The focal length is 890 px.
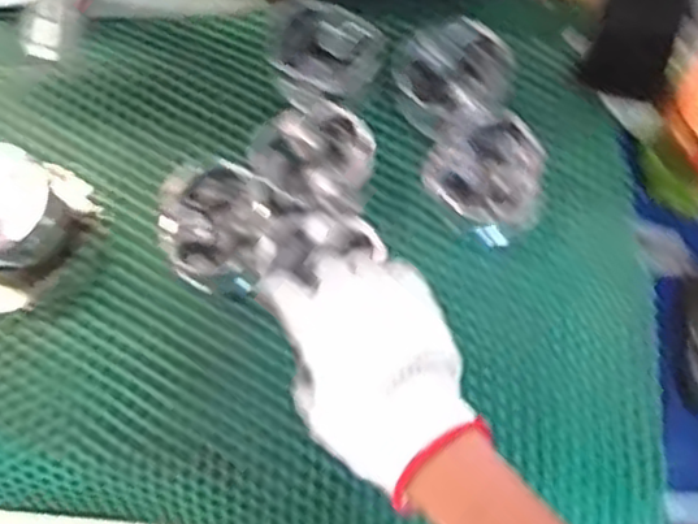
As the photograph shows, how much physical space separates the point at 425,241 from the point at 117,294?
239 millimetres

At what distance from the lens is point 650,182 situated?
691 mm

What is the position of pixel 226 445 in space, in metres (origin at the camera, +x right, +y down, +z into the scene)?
(-0.085, 0.128, 0.654)

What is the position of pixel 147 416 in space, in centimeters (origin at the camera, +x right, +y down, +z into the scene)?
(-14.3, 10.9, 66.6)

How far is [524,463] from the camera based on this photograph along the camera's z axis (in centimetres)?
63.8

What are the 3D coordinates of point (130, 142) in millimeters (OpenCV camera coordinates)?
(-179, -101, 742)

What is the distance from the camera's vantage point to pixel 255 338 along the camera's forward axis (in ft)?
2.214

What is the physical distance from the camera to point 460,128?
0.663 m

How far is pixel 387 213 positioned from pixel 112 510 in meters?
0.302

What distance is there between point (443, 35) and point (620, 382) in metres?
0.296

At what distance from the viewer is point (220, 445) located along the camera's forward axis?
65.5 cm

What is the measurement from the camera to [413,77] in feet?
2.278

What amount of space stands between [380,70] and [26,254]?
29.1 cm

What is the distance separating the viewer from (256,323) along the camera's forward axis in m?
0.678

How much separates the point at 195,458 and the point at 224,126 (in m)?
0.263

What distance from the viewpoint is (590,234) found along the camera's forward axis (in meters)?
0.685

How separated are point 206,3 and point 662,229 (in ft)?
1.492

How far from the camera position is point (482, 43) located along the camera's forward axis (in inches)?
26.94
